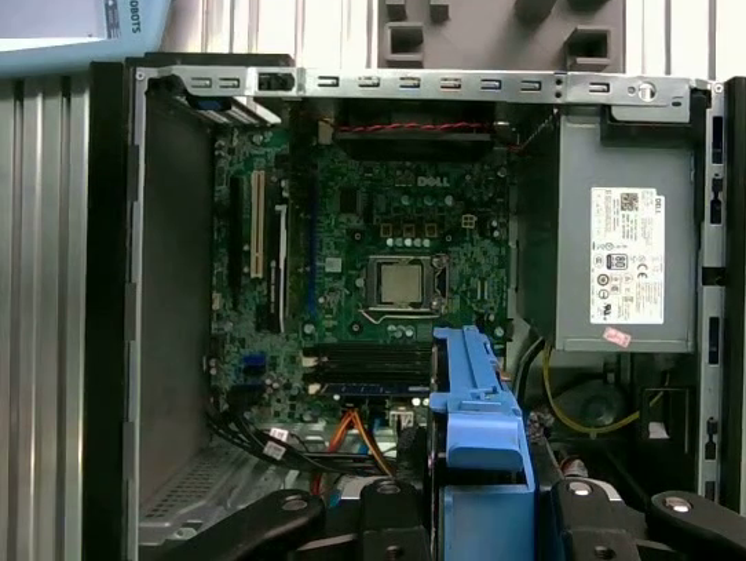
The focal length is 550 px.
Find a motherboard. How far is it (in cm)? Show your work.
Location: (347, 257)
Edges: (213, 271), (508, 280)
Apparent size = √((508 − 213)² + (280 − 271)²) = 295 px
Physical size ≈ 24.2 cm
Distance from the camera = focal length × physical size / apparent size = 550 × 24.2 / 295 = 45.1 cm
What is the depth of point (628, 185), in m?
0.310
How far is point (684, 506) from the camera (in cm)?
10.4
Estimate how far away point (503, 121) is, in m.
0.360
